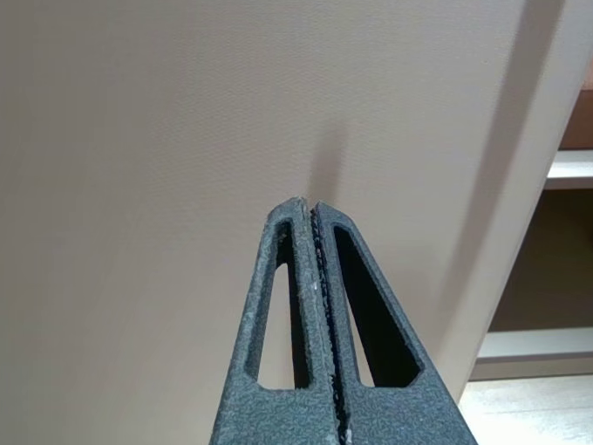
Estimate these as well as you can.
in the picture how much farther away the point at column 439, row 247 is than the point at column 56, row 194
11.7cm.
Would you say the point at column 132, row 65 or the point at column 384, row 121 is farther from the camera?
The point at column 384, row 121.
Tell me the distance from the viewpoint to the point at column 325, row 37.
45.6cm.
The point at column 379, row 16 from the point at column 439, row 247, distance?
26.7cm.
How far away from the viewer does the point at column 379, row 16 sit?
45.3cm.
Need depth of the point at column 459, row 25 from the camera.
46.8cm.
